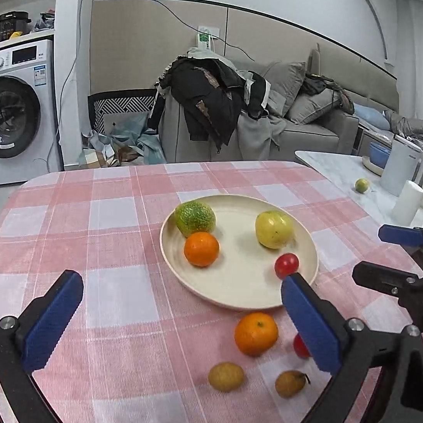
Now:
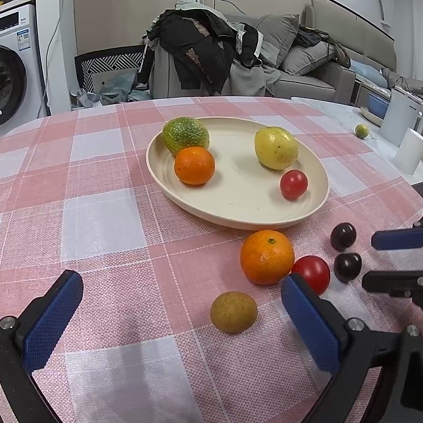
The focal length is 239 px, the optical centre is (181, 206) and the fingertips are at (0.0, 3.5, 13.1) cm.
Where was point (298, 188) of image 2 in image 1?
[290, 270]
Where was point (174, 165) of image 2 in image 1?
[183, 247]
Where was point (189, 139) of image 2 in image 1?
[198, 224]
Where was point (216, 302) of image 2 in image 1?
[213, 368]
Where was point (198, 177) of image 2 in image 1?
[204, 261]
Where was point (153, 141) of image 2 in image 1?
[166, 222]
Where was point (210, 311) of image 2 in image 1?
[208, 375]
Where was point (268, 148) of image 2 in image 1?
[266, 233]
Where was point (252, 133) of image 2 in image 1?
[254, 213]
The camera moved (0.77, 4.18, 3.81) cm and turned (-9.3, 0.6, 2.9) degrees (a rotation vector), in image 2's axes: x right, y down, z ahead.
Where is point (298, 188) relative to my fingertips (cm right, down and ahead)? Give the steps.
Match in image 1: (290, 270)
Lens distortion: too large to triangulate
Estimated depth ≈ 20.6 cm
Right of the camera ≈ 11.0 cm
Down from the camera ≈ -1.7 cm
From the fingertips = (right, down, depth) - fingertips = (11.0, -1.7, 20.6) - (0.0, 3.5, 13.1) = (11.0, -5.2, 7.5) cm
Is that point where the fingertips would close? no
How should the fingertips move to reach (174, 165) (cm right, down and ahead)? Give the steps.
Match in image 1: (183, 247)
Lens distortion: small
With the camera's turn undone = (183, 247) rotated by (9.3, -0.6, -2.9) degrees = (182, 208)
Parallax in y = 208 - 165 = 43 px
Pixels from centre = 208 - 206 = 2 px
Depth = (focal length · move down - pixels from centre · move ahead) / parallax = (239 · 4.18 - 2 · 3.81) / 43 = (999.02 - 7.62) / 43 = 991.4 / 43 = 23.1 cm
Right of the camera = (x - centre x) · depth / focal length = (174 - 181) · 23.1 / 239 = -0.7 cm
Down from the camera = (y - centre y) · depth / focal length = (165 - 206) · 23.1 / 239 = -4.0 cm
From the fingertips = (right, down, depth) - fingertips = (-0.7, -4.0, 23.1) - (0.0, 3.5, 13.1) = (-0.7, -7.5, 10.0) cm
Is that point where the fingertips would close? no
